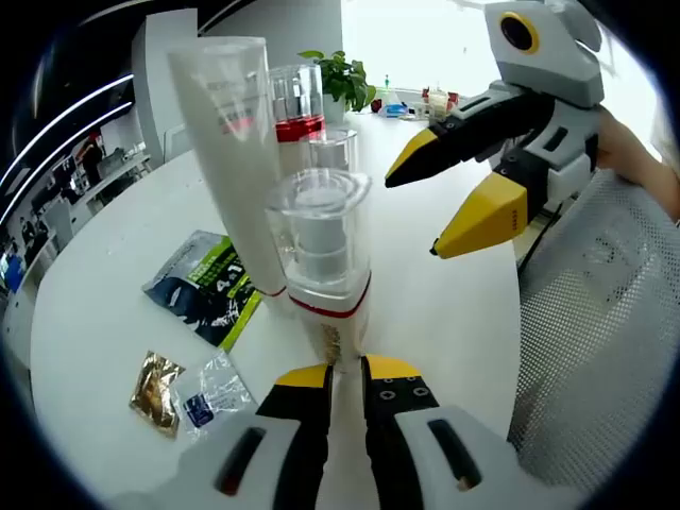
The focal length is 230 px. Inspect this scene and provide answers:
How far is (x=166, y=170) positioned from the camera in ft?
1.938

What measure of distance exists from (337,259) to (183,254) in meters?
0.253

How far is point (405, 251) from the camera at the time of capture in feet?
0.719

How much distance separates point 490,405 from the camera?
0.337ft

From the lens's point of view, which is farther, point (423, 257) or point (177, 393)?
point (423, 257)

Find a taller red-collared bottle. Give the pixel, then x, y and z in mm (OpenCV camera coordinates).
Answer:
(294, 101), at (-30, -93, 111)

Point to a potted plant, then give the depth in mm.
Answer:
(346,74), 630 mm

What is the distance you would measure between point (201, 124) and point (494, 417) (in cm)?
22.9

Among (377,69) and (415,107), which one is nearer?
(415,107)

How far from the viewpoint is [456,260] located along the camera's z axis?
0.674 ft

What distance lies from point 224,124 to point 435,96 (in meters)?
0.964

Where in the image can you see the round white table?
(96, 320)

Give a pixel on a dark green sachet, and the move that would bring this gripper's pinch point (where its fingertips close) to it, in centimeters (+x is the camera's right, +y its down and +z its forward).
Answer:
(203,284), offset (-13.8, -2.1, 6.6)

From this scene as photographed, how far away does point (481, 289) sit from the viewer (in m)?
0.177

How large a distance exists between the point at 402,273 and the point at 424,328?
0.058 meters

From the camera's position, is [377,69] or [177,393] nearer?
[177,393]

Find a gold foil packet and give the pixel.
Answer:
[156,392]

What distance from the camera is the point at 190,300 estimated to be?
0.576 feet

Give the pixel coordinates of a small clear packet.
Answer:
(213, 395)

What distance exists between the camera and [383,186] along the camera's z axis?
1.069 ft

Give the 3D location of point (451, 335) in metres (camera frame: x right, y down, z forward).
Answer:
(0.080, 0.061, 0.149)

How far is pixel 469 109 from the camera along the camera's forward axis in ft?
0.370

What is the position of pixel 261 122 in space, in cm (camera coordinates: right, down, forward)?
(-4.2, -6.6, 9.3)
